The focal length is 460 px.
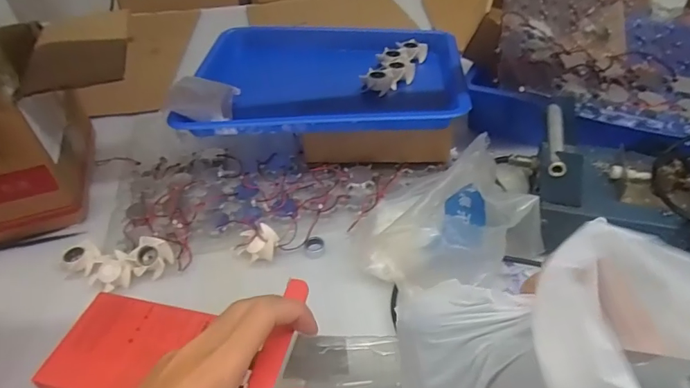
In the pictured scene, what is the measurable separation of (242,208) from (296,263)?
0.330ft

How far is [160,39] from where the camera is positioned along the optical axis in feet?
3.16

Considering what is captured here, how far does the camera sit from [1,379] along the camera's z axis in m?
0.42

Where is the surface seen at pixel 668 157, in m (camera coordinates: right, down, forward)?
(0.320, -0.036, 0.456)

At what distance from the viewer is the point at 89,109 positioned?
2.312ft

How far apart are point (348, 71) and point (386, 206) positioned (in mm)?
213

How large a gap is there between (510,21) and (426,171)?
0.21m

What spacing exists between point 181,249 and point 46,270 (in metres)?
0.16

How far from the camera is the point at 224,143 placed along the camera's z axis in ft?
2.12

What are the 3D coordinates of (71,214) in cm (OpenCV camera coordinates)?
(-32.7, 2.4, 54.9)

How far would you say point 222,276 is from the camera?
0.51 meters

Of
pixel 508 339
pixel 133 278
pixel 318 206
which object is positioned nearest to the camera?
pixel 508 339

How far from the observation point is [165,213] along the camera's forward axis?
0.55m

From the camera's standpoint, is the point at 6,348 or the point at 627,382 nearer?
the point at 627,382

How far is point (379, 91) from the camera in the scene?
56.4 cm

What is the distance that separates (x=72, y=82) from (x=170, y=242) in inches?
7.66

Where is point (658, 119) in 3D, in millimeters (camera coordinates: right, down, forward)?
(333, -79, 489)

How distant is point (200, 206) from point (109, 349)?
9.35 inches

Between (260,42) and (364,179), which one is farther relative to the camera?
(260,42)

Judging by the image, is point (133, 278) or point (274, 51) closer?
point (133, 278)

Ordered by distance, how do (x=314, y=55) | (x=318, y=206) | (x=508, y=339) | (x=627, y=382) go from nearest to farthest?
(x=627, y=382) < (x=508, y=339) < (x=318, y=206) < (x=314, y=55)

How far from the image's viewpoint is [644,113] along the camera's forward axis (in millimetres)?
492

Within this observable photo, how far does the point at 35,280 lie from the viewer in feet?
1.70
